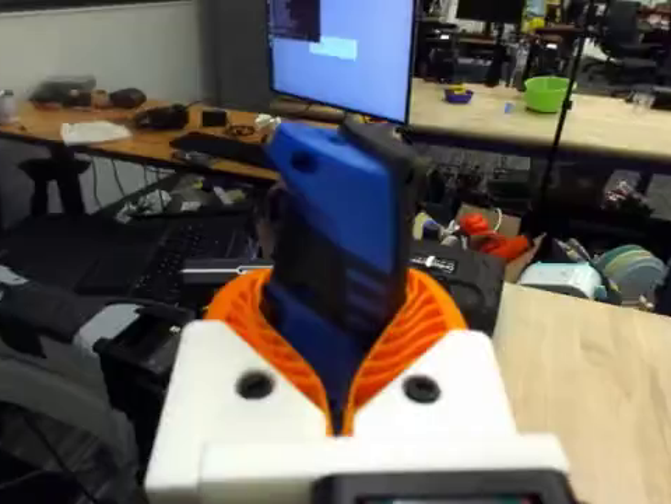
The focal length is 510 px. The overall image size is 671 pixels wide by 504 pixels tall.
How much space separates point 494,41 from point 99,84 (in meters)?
4.119

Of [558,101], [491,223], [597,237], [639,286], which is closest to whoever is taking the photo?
[639,286]

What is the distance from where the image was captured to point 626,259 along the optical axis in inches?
40.89

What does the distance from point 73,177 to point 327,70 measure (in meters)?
1.058

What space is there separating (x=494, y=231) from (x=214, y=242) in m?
0.650

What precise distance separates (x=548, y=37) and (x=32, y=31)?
2.834 meters

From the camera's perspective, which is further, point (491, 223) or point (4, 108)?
point (4, 108)

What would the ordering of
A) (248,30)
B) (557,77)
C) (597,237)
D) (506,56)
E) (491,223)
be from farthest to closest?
(506,56) > (248,30) > (557,77) > (597,237) > (491,223)

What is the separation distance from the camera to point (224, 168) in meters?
1.520

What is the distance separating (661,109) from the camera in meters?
2.641

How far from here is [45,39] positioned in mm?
2219

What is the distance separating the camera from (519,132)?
2.146m

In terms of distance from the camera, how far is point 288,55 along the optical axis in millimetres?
1663

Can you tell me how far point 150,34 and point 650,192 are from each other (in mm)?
3388

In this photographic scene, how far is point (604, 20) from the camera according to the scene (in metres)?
6.875

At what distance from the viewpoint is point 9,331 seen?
40.6 centimetres

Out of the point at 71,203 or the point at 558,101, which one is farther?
the point at 558,101

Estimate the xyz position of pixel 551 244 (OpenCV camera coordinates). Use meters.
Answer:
(0.486, -0.018, 1.167)

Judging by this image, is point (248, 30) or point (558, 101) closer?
point (558, 101)

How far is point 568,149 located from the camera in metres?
2.079

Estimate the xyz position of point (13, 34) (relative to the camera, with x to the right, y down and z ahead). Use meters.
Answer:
(-1.346, -0.910, 2.078)

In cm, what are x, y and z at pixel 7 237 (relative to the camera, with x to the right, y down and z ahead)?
(-107.1, -4.8, 163.5)

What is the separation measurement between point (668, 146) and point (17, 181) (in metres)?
2.654
